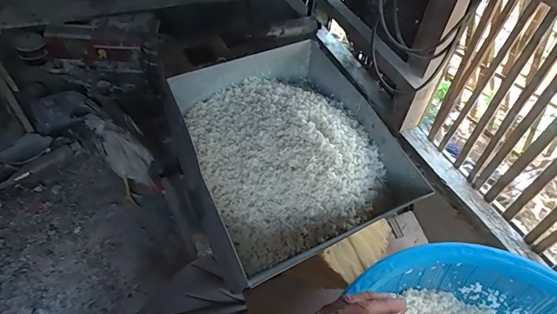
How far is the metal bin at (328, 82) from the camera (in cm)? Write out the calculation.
Edge pixels: (210, 245), (400, 145)
Actual span ≈ 27.0 cm
Span in the image = sqrt((400 - 210)^2 + (245 - 145)^2) = 215 px
Focal length ≈ 380 px
Depth = focal length * actual span / span in the image = 380 * 27.0 / 215 = 47.7 cm
